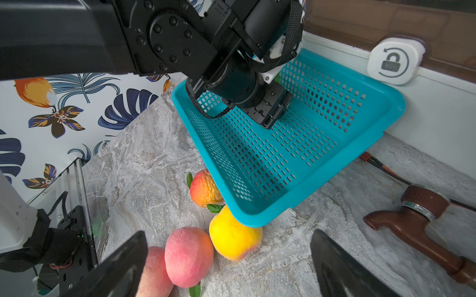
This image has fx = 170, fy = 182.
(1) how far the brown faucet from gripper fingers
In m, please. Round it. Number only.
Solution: 0.27
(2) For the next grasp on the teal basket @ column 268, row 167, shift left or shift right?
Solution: right
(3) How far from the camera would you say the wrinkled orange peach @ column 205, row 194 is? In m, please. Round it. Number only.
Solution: 0.29
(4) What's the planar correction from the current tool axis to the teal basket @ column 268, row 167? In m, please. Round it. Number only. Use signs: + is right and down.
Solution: 0.07, 0.10
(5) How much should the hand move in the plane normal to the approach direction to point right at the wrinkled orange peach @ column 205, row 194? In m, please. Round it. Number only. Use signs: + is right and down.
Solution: -0.05, 0.11
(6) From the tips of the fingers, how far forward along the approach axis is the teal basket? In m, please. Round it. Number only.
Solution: 0.22
